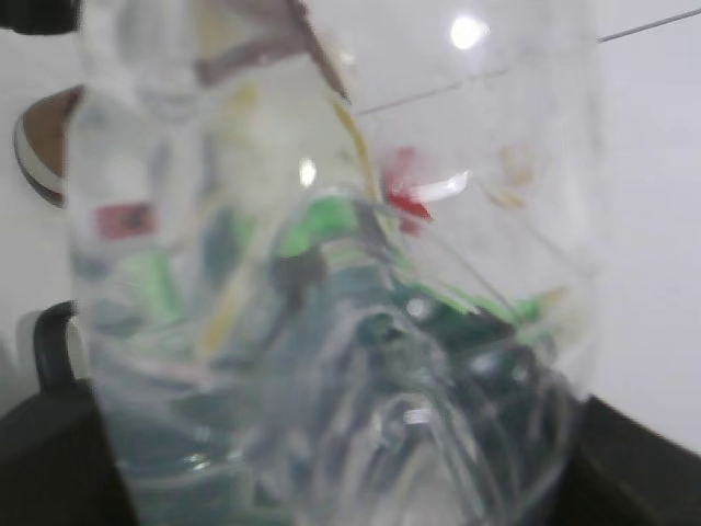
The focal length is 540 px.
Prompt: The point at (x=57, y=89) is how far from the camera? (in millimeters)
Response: Close to 265mm.

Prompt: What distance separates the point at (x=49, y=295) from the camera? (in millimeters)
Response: Estimated at 235mm.

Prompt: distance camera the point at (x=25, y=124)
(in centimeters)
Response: The camera is 21.6cm from the point at (x=25, y=124).

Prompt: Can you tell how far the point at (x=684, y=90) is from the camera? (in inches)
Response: Roughly 16.5in from the viewpoint.

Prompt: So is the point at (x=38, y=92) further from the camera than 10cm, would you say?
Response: yes

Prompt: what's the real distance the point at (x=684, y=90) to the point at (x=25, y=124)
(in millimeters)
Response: I'd say 442mm.

